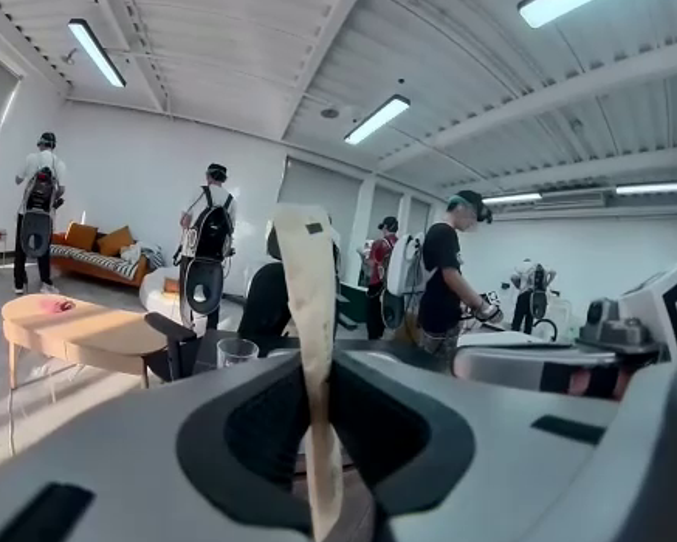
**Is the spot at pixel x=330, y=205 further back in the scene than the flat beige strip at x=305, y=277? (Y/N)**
Y

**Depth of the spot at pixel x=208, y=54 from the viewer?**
1.64 meters.

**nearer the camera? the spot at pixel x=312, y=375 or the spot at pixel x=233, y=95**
That's the spot at pixel x=312, y=375.

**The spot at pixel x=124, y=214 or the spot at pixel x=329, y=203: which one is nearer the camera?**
The spot at pixel x=124, y=214 is nearer.

